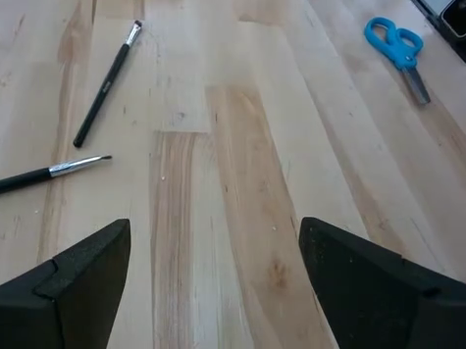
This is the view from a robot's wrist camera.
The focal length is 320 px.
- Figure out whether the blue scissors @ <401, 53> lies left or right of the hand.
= right
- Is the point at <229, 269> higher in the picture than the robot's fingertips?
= no
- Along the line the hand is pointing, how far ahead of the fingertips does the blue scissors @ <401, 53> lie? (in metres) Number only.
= 0.215
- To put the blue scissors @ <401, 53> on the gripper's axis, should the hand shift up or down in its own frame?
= up
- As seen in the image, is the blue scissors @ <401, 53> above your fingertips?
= yes
